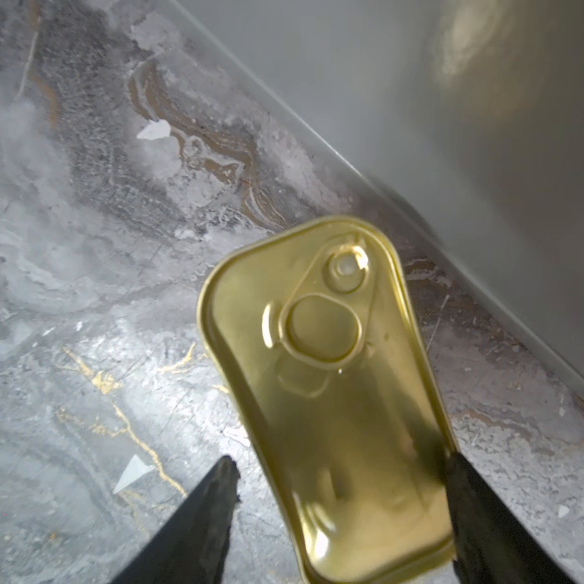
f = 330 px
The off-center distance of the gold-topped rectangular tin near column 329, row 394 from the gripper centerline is 2 millimeters to the left.
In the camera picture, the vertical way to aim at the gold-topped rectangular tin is up.
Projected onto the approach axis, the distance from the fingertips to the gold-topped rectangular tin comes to 6 millimeters.
